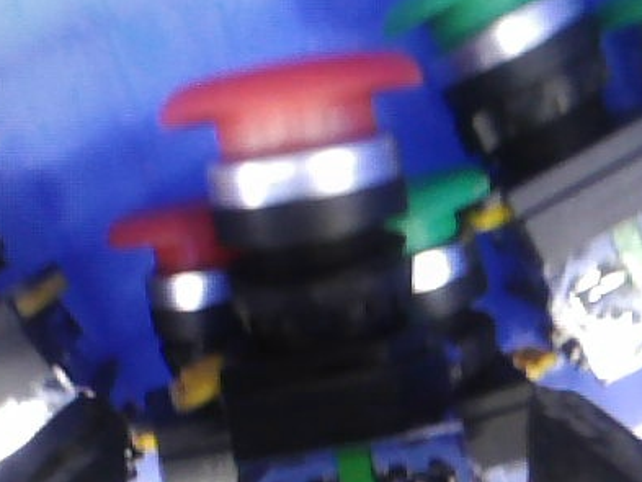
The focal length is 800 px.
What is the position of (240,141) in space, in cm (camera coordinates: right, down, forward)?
(-1.1, -1.4, 10.9)

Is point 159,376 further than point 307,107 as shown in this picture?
Yes

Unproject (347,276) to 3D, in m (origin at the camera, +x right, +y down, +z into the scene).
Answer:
(0.004, 0.005, 0.110)

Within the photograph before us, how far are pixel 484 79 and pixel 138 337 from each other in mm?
86

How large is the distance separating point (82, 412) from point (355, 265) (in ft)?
0.134

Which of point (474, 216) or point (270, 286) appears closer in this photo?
point (270, 286)

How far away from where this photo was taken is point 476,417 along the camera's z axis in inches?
5.61

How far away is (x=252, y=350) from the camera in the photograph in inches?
4.66

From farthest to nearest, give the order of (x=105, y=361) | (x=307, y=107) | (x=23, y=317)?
(x=105, y=361) > (x=23, y=317) > (x=307, y=107)

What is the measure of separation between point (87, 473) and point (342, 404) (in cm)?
3.4

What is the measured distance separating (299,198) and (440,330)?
0.047 meters

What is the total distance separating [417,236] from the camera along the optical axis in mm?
140

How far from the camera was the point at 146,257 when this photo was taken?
0.165m

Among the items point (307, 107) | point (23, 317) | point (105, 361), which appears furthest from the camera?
point (105, 361)

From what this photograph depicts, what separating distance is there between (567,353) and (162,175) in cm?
8.7

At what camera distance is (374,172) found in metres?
0.110

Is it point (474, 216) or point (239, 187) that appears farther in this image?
point (474, 216)

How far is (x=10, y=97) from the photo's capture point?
160 millimetres

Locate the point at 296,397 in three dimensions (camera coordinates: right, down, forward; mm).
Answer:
(-3, 22, 110)

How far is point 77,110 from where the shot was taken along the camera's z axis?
16.2cm

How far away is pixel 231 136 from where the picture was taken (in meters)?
0.110

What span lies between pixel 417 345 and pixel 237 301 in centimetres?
2.7

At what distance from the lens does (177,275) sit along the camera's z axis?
0.456ft
